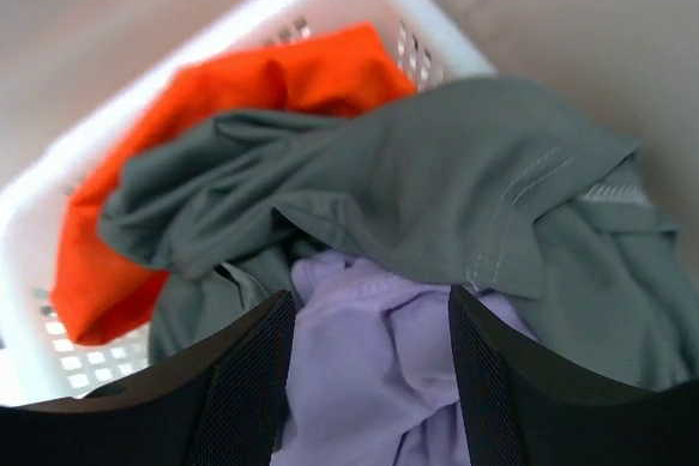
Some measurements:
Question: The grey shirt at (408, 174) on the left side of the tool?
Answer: No.

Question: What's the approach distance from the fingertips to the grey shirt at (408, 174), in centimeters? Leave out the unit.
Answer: 5.8

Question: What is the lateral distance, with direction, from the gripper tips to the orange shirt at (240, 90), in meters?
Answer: left 0.066

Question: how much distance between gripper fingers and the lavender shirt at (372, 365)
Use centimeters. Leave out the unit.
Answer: 3.6

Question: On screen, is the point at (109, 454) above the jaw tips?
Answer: No.

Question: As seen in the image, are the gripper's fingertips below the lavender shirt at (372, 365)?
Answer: No.

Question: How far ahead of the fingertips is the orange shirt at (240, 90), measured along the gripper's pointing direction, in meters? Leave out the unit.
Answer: 0.124

